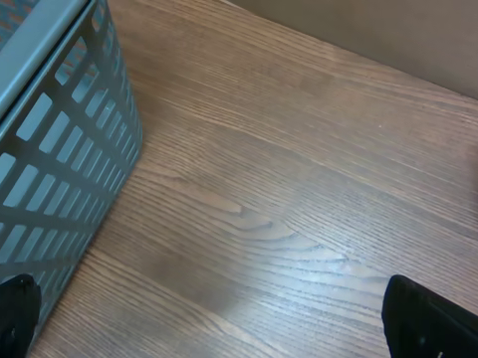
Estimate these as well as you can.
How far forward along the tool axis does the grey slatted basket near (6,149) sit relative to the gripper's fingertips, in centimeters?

Roughly 6.8 centimeters.

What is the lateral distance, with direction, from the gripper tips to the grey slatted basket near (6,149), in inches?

Left: 3.6 inches.

